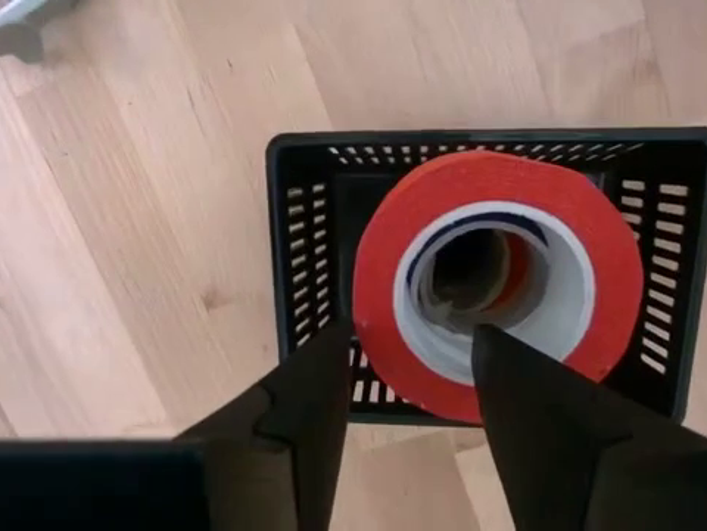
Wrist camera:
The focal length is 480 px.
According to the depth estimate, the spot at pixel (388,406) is 0.19 meters from the camera.
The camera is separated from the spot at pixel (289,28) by 0.21 meters.
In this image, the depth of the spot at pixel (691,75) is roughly 0.20 meters.
